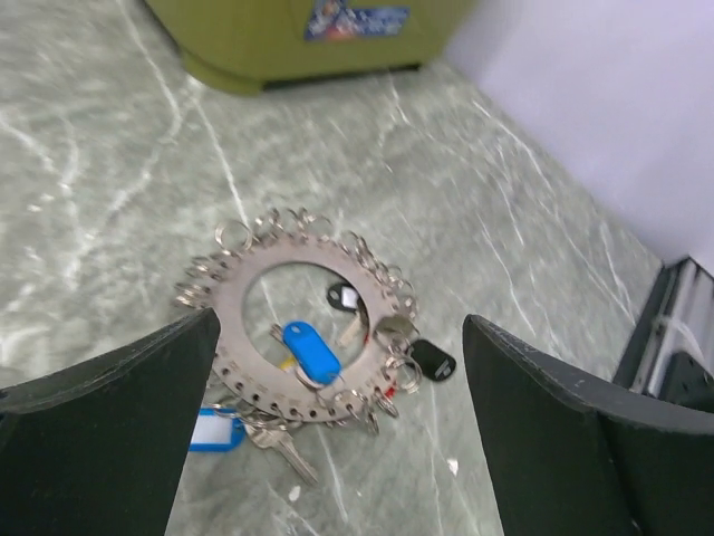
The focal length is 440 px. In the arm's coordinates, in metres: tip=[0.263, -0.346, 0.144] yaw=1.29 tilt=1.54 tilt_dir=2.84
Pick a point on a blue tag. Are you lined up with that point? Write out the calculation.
Blue tag: at (216, 434)
Going straight down, the gripper lands at: (254, 429)
Offset right in the picture ≈ -0.019 m
Offset up in the picture ≈ -0.006 m
Picture right, in the arm's axes = (cos(yaw), sin(yaw)) = (cos(1.29), sin(1.29)) = (0.277, 0.961)
Picture up, in the arm's axes = (-sin(yaw), cos(yaw)) = (-0.961, 0.277)
Move = offset right × picture right + offset up × picture up = -0.019 × (0.277, 0.961) + (-0.006) × (-0.961, 0.277) = (0.001, -0.020) m
Goal = tip + move = (0.263, -0.346) + (0.001, -0.020) = (0.264, -0.366) m
Distance to move = √(0.001² + (-0.020)²) = 0.02002 m
Lined up (within 0.02 m)? 0.02002 ≥ 0.02, so no
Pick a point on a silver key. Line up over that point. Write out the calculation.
Silver key: at (279, 440)
Going straight down, the gripper lands at: (254, 429)
Offset right in the picture ≈ 0.016 m
Offset up in the picture ≈ -0.004 m
Picture right, in the arm's axes = (cos(yaw), sin(yaw)) = (cos(1.29), sin(1.29)) = (0.277, 0.961)
Picture up, in the arm's axes = (-sin(yaw), cos(yaw)) = (-0.961, 0.277)
Move = offset right × picture right + offset up × picture up = 0.016 × (0.277, 0.961) + (-0.004) × (-0.961, 0.277) = (0.008, 0.014) m
Goal = tip + move = (0.263, -0.346) + (0.008, 0.014) = (0.271, -0.332) m
Distance to move = √(0.008² + 0.014²) = 0.016 m
Lined up before the move (within 0.02 m)? 0.016 < 0.02, so yes
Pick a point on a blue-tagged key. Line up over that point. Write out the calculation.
Blue-tagged key: at (314, 354)
Going straight down, the gripper lands at: (254, 429)
Offset right in the picture ≈ 0.027 m
Offset up in the picture ≈ 0.045 m
Picture right, in the arm's axes = (cos(yaw), sin(yaw)) = (cos(1.29), sin(1.29)) = (0.277, 0.961)
Picture up, in the arm's axes = (-sin(yaw), cos(yaw)) = (-0.961, 0.277)
Move = offset right × picture right + offset up × picture up = 0.027 × (0.277, 0.961) + 0.045 × (-0.961, 0.277) = (-0.036, 0.038) m
Goal = tip + move = (0.263, -0.346) + (-0.036, 0.038) = (0.227, -0.308) m
Distance to move = √((-0.036)² + 0.038²) = 0.052 m
Lined up before the move (within 0.02 m)? 0.052 ≥ 0.02, so no
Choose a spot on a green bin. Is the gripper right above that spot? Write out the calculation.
Green bin: at (241, 45)
Going straight down, the gripper lands at: (254, 429)
Offset right in the picture ≈ -0.066 m
Offset up in the picture ≈ 0.265 m
Picture right, in the arm's axes = (cos(yaw), sin(yaw)) = (cos(1.29), sin(1.29)) = (0.277, 0.961)
Picture up, in the arm's axes = (-sin(yaw), cos(yaw)) = (-0.961, 0.277)
Move = offset right × picture right + offset up × picture up = -0.066 × (0.277, 0.961) + 0.265 × (-0.961, 0.277) = (-0.273, 0.010) m
Goal = tip + move = (0.263, -0.346) + (-0.273, 0.010) = (-0.010, -0.336) m
Distance to move = √((-0.273)² + 0.010²) = 0.273 m
Lined up (within 0.02 m)? 0.273 ≥ 0.02, so no
